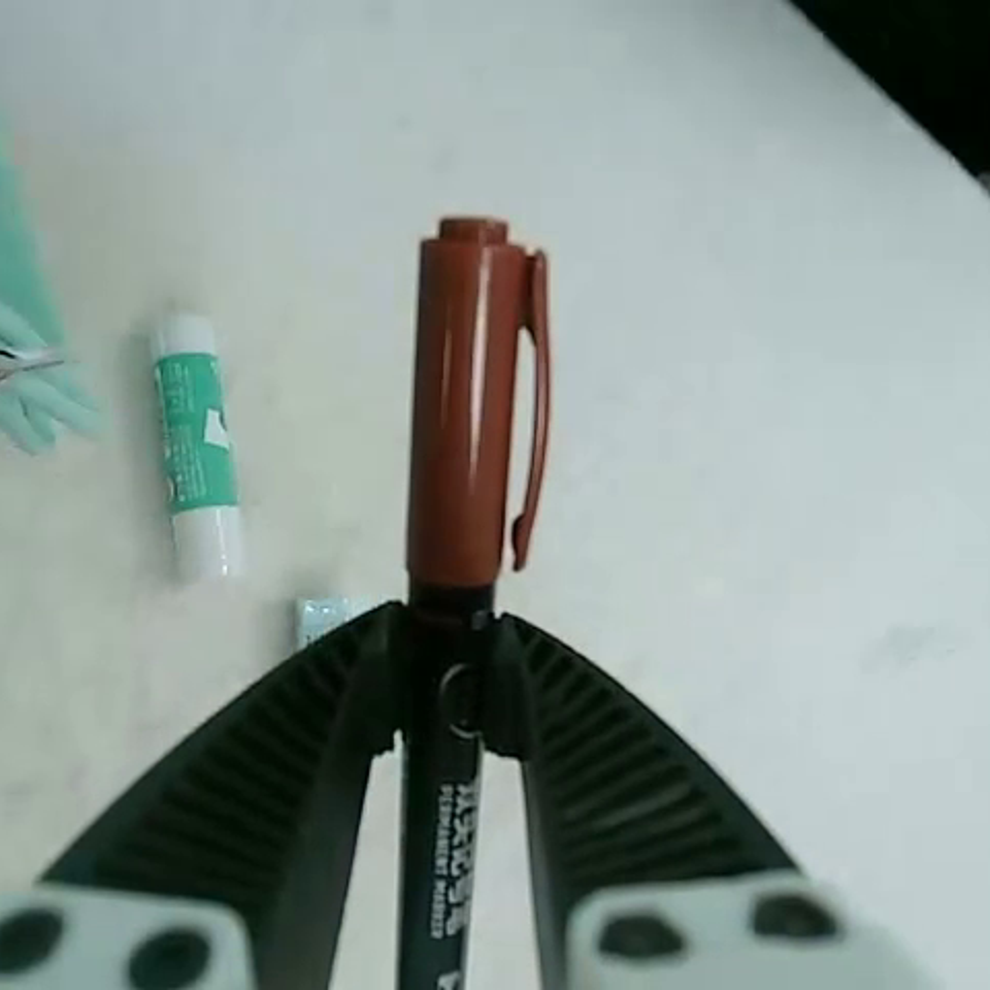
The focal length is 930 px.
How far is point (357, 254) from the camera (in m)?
0.32
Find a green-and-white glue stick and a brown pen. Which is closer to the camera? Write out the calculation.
Green-and-white glue stick: pixel (196, 438), depth: about 28.1 cm
Brown pen: pixel (481, 283), depth: about 11.8 cm
Compare the depths: 11.8 < 28.1
Answer: brown pen
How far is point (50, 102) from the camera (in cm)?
30.0
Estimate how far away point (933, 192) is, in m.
0.40
